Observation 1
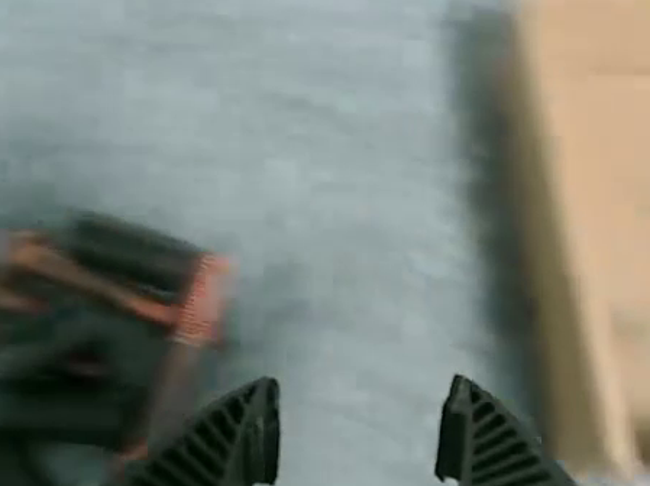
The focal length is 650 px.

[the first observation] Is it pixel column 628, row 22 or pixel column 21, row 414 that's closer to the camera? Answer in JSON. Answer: {"value": "pixel column 21, row 414"}
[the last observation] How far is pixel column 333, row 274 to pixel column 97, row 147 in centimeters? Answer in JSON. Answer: {"value_cm": 9.4}
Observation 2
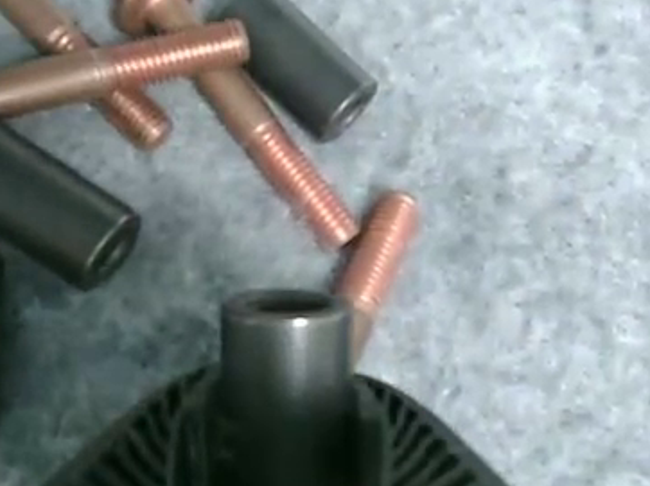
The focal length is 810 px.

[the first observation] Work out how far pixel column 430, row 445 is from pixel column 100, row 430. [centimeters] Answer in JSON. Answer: {"value_cm": 9.5}
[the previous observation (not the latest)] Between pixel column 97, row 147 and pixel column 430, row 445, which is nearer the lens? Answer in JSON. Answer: {"value": "pixel column 430, row 445"}
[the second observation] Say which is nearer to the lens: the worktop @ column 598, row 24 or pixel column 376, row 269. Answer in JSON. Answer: {"value": "pixel column 376, row 269"}
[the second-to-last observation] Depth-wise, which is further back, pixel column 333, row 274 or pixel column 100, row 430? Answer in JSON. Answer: {"value": "pixel column 333, row 274"}
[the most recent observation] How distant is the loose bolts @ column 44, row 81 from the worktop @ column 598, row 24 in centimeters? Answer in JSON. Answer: {"value_cm": 13.4}
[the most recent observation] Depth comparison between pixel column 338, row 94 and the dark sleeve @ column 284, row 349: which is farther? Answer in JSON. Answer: {"value": "pixel column 338, row 94"}
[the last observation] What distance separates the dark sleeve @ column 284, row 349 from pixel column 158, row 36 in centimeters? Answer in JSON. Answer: {"value_cm": 8.1}
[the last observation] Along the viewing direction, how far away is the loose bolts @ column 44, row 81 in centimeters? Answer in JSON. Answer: {"value_cm": 15.4}
